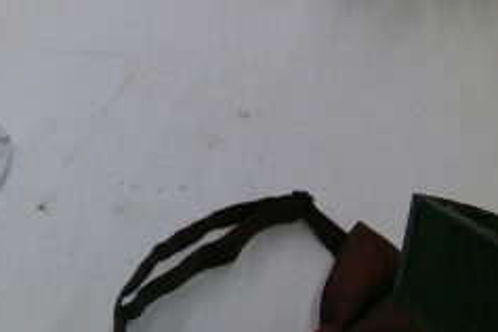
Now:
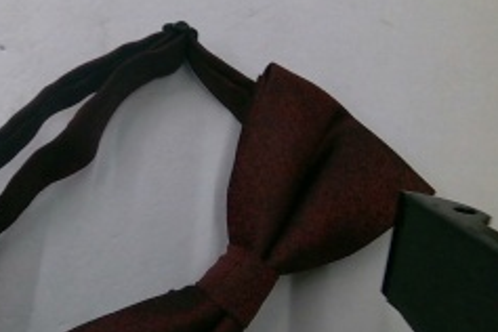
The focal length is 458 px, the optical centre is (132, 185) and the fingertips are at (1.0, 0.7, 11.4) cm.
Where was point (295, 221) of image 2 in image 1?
[366, 315]
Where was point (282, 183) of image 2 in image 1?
[359, 294]
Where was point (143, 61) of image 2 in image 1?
[276, 210]
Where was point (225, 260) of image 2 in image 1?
out of view
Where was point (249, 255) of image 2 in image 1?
[332, 327]
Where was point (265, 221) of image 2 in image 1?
[346, 309]
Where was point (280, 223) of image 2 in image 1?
[356, 314]
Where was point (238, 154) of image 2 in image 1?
[331, 273]
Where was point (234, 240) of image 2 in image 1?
[323, 321]
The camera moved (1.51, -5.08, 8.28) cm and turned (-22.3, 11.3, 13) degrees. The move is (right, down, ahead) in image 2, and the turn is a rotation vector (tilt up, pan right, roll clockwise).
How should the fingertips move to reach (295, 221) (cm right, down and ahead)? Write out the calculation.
Match in image 1: (366, 315)
Lens distortion: small
With the camera's turn undone = (366, 315) rotated by (22.3, -11.3, -13) degrees = (260, 90)
Shift in y = 90 - 221 = -131 px
Pixels from centre = 90 - 185 = -95 px
Depth = (focal length × move down - pixels from centre × move ahead) / shift = (458 × (-5.08) - (-95) × 8.28) / (-131) = (-2326.64 - (-786.6)) / (-131) = -1540.04 / (-131) = 11.8 cm
Right of the camera = (x - centre x) × depth / focal length = (295 - 132) × 11.8 / 458 = 4.2 cm
Down from the camera = (y - centre y) × depth / focal length = (221 - 185) × 11.8 / 458 = 0.9 cm
From the fingertips = (right, down, depth) - fingertips = (4.2, 0.9, 11.8) - (1.0, 0.7, 11.4) = (3.2, 0.2, 0.4) cm
Between the fingers? maybe
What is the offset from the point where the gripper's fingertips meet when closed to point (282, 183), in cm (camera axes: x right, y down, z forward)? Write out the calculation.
Match in image 1: (359, 294)
Lens distortion: small
With the camera's turn undone = (359, 294) rotated by (22.3, -11.3, -13) degrees = (253, 72)
Shift in y = 72 - 183 = -111 px
Pixels from centre = 72 - 185 = -113 px
Depth = (focal length × move down - pixels from centre × move ahead) / shift = (458 × (-5.08) - (-113) × 8.28) / (-111) = (-2326.64 - (-935.64)) / (-111) = -1391 / (-111) = 12.5 cm
Right of the camera = (x - centre x) × depth / focal length = (282 - 132) × 12.5 / 458 = 4.1 cm
Down from the camera = (y - centre y) × depth / focal length = (183 - 185) × 12.5 / 458 = -0.1 cm
From the fingertips = (right, down, depth) - fingertips = (4.1, -0.1, 12.5) - (1.0, 0.7, 11.4) = (3.1, -0.8, 1.1) cm
Between the fingers? maybe
